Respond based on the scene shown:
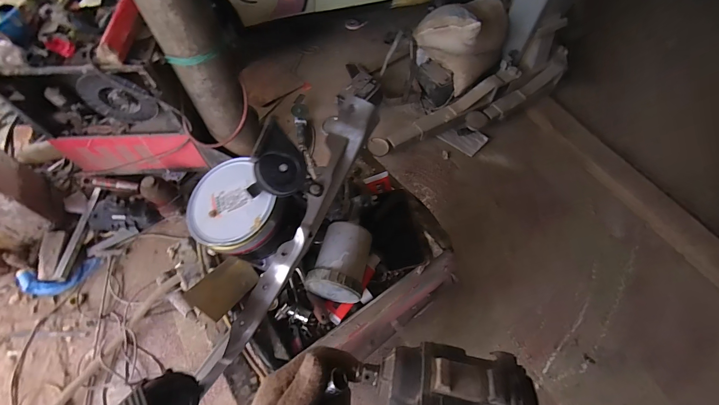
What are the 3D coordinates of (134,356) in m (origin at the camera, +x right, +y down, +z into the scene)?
(-0.911, 0.622, 1.297)

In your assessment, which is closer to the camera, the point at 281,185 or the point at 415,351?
the point at 415,351

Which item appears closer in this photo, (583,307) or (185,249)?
(185,249)

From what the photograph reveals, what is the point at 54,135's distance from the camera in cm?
136.6

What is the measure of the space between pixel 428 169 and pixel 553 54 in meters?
1.137

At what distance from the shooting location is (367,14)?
7.788 feet

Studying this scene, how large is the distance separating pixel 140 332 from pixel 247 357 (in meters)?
1.116

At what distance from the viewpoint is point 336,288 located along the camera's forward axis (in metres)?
0.527

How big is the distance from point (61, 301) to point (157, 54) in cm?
114.9

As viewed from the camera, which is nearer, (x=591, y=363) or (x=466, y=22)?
(x=591, y=363)

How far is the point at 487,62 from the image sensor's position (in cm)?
187.8

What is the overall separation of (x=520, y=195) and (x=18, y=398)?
2363mm

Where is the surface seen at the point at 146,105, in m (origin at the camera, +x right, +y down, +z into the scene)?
(-0.863, -0.393, 1.303)

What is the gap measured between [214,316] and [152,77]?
1.038 metres

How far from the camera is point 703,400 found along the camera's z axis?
4.103ft

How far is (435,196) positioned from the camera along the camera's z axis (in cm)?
172.9

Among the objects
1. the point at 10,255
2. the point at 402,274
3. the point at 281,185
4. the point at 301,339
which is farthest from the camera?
the point at 10,255

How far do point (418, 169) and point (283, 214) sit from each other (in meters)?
1.360

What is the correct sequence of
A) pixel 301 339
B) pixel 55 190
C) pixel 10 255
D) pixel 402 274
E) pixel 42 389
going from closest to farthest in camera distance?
pixel 301 339 → pixel 402 274 → pixel 42 389 → pixel 10 255 → pixel 55 190

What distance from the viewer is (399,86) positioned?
2.038m

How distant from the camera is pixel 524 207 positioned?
170.2cm

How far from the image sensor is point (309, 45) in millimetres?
2261

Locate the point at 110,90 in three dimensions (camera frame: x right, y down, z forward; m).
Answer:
(-0.958, -0.433, 1.237)
